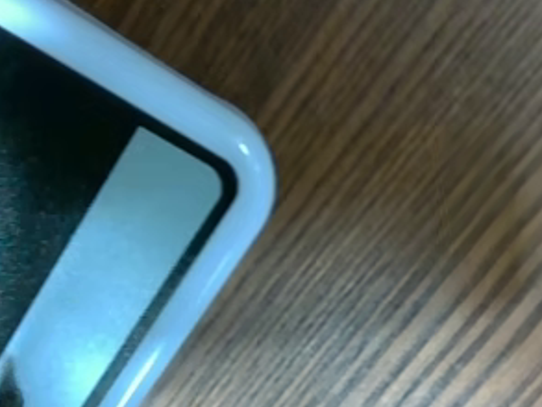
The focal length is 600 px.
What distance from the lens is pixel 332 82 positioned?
3.90 inches

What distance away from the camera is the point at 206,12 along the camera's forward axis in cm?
9.6

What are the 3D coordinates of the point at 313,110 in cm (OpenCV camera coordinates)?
(0.7, -1.5, 10.0)

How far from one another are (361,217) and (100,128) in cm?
4.7

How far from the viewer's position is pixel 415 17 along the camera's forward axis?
96mm

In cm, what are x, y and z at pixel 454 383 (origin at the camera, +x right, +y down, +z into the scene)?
(3.7, 3.6, 11.7)

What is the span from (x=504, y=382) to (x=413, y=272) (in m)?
0.032

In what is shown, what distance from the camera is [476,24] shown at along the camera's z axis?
3.81 inches

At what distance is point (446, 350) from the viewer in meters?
0.115

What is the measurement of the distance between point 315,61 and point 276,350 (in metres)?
0.054

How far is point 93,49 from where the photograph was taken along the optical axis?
0.261 ft

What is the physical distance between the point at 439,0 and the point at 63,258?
70mm

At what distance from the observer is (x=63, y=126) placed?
0.082 metres

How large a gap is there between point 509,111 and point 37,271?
80 millimetres

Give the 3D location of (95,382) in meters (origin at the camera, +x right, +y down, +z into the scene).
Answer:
(-0.028, 0.029, 0.097)

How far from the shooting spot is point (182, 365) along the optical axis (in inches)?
4.50

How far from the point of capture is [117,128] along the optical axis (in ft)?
0.272

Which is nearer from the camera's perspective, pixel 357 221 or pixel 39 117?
pixel 39 117

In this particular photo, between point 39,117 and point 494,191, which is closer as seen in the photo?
point 39,117

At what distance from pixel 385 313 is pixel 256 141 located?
45 mm
